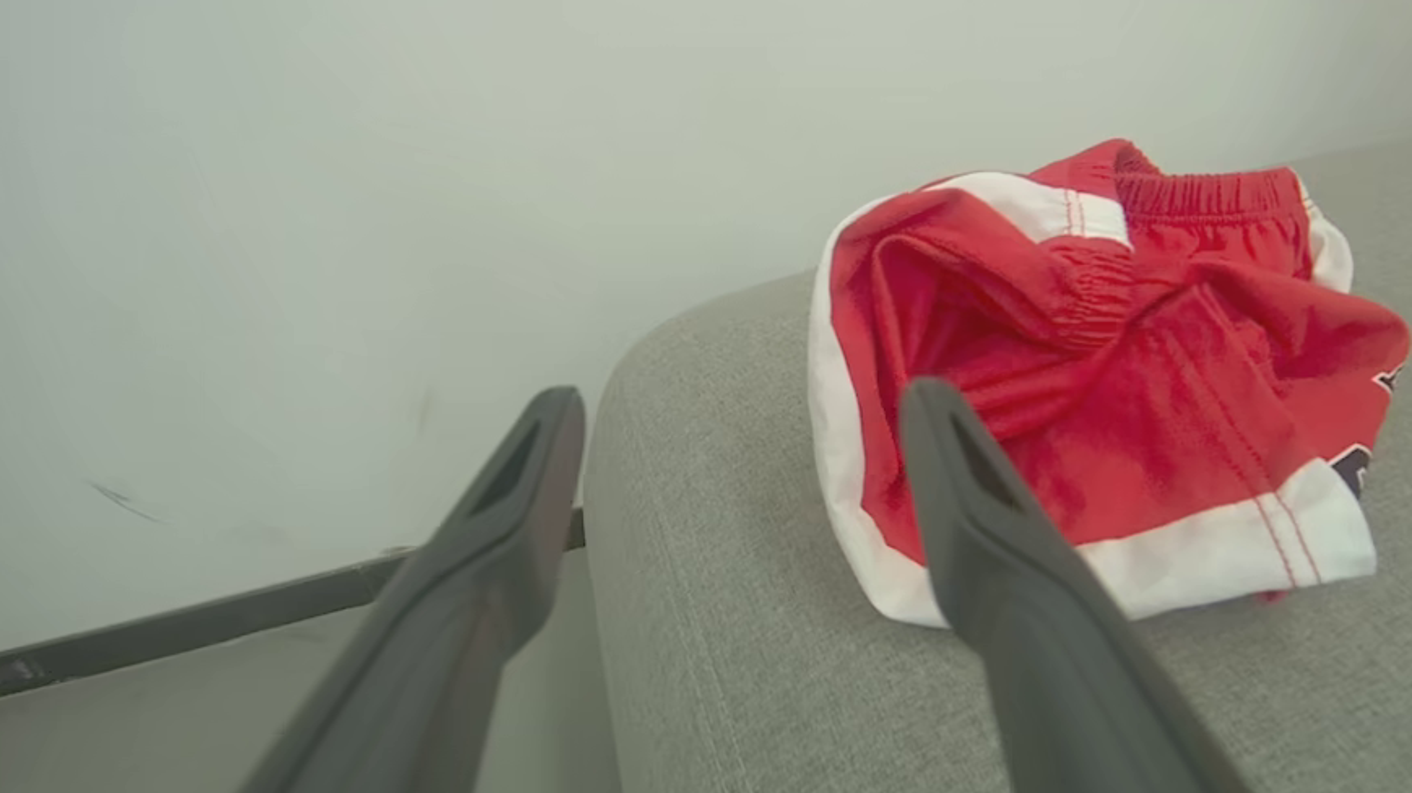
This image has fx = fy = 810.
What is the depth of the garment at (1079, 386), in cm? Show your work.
Actual size ~ 17.5 cm
Edges: (814, 433), (1406, 330)
Size in pixels = sqrt((1406 - 814)**2 + (433 - 330)**2) = 601 px
Depth = focal length * actual size / size in pixels = 810 * 17.5 / 601 = 23.6 cm
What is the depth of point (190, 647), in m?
0.790
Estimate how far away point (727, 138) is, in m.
0.666
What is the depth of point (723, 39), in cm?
62.4
